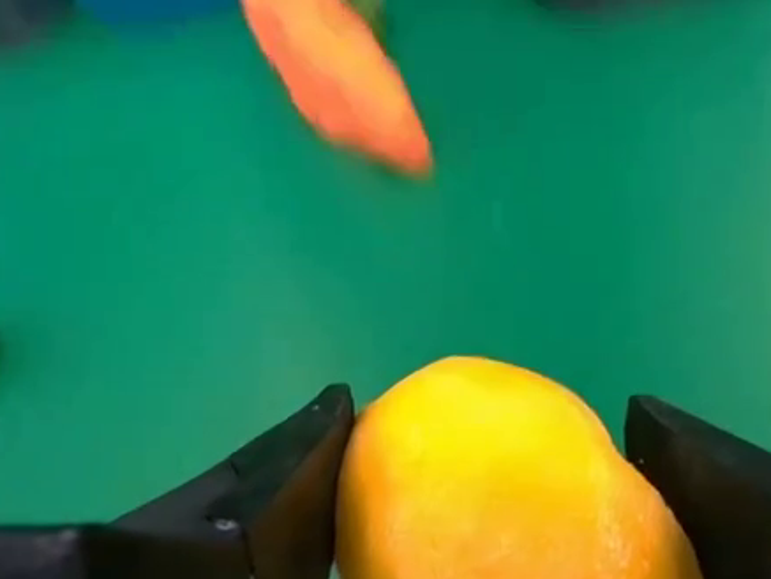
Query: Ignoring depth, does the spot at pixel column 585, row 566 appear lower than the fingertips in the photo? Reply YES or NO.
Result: YES
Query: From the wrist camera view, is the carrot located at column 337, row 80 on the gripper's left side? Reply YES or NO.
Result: YES
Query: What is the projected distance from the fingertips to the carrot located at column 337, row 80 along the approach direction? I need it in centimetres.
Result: 12.0 cm
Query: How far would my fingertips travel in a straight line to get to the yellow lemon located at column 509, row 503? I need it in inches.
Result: 1.2 in
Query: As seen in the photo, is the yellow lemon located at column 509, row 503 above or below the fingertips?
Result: below
